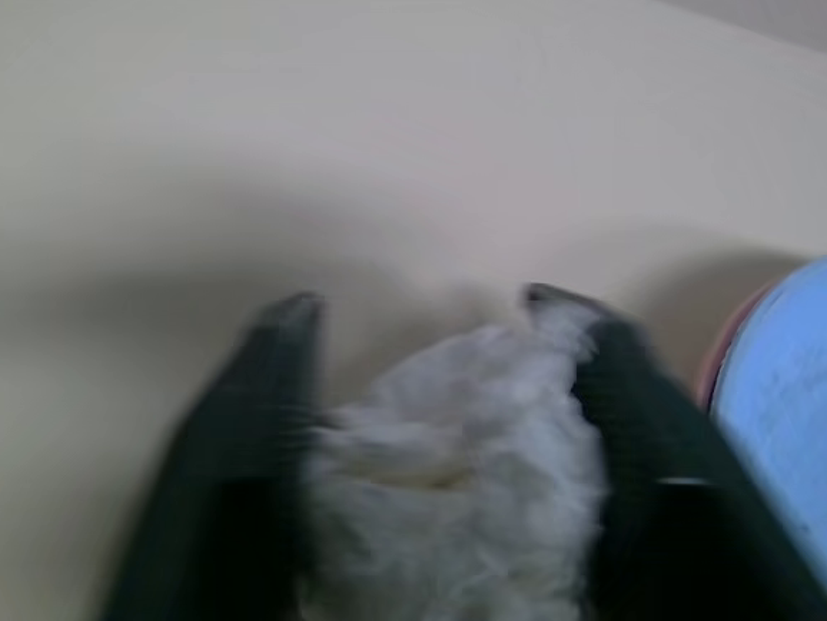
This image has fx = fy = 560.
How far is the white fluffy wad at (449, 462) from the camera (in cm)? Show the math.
True size ≈ 3.4 cm
Opposite edges: (312, 462), (601, 462)
Size in the image = 601 − 312 = 289 px
Distance = focal length × true size / size in the image = 560 × 3.4 / 289 = 6.6 cm
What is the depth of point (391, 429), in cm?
7.2
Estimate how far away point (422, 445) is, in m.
0.069
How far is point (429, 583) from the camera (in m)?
0.060
